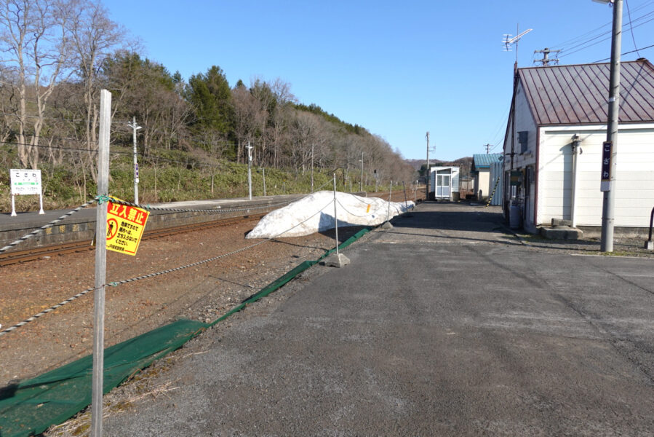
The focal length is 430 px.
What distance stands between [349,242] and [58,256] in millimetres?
8347

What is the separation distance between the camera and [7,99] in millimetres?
27172

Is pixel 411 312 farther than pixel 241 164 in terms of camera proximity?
No

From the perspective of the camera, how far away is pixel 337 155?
258 ft

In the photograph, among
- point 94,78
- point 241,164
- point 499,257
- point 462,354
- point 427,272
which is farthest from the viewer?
point 241,164

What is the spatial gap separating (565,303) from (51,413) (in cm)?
667

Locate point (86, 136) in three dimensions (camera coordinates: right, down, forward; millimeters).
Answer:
(-18752, -6373, 33156)

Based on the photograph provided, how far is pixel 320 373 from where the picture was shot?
4125mm

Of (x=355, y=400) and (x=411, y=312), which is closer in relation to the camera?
(x=355, y=400)

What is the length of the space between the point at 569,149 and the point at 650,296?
26.3 ft

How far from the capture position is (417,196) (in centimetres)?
5666

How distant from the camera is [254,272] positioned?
10.6 meters

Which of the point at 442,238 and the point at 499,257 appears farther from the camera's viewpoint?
the point at 442,238

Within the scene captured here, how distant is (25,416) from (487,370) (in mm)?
4096

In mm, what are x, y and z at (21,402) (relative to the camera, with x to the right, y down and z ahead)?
(-2694, 1620, 3754)

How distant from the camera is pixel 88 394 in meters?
3.87

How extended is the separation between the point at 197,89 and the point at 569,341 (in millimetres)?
56651

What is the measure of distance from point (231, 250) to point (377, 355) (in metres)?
10.0

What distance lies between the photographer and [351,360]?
4430mm

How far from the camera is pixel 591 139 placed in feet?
44.3

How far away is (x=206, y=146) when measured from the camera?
5262 cm

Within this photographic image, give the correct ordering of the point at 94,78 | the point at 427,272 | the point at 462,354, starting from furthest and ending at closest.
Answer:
1. the point at 94,78
2. the point at 427,272
3. the point at 462,354

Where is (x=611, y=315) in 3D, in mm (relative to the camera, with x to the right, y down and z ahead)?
(3988, 1351, 5969)
